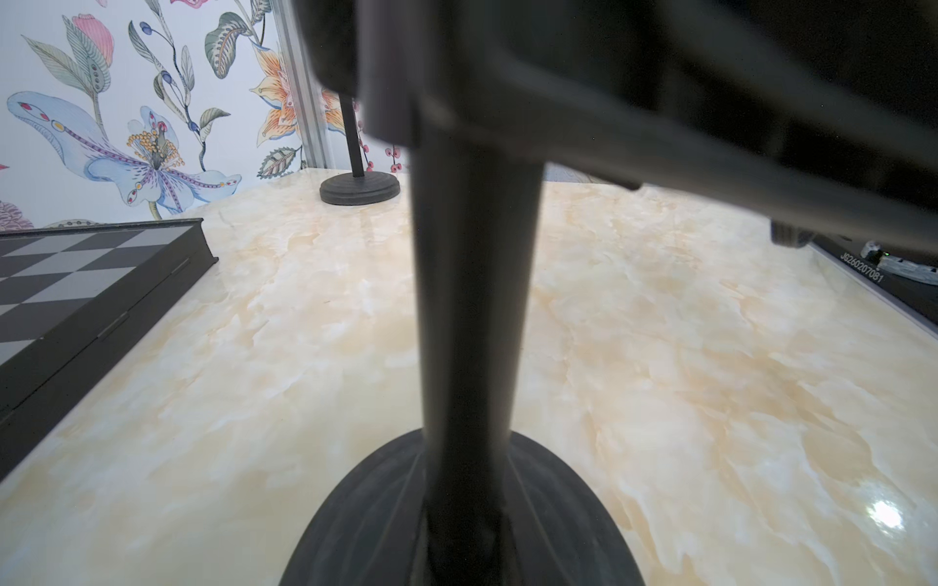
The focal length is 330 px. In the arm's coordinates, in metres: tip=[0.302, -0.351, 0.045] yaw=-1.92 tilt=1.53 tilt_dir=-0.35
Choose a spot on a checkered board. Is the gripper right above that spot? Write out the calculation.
Checkered board: pixel (73, 265)
Spot straight below the gripper: (466, 555)
Error right in the picture ≈ -0.263 m
Error up in the picture ≈ 0.141 m
Picture right, in the arm's axes = (cos(yaw), sin(yaw)) = (cos(-1.92), sin(-1.92)) = (-0.342, -0.940)
Picture up, in the arm's axes = (-sin(yaw), cos(yaw)) = (0.940, -0.342)
Move = error right * picture right + error up * picture up = -0.263 * (-0.342, -0.940) + 0.141 * (0.940, -0.342) = (0.222, 0.199) m
Goal = tip + move = (0.302, -0.351) + (0.222, 0.199) = (0.524, -0.152) m
Length of the move = sqrt(0.222^2 + 0.199^2) = 0.298 m
Lined up (within 0.02 m)? 0.298 >= 0.02, so no
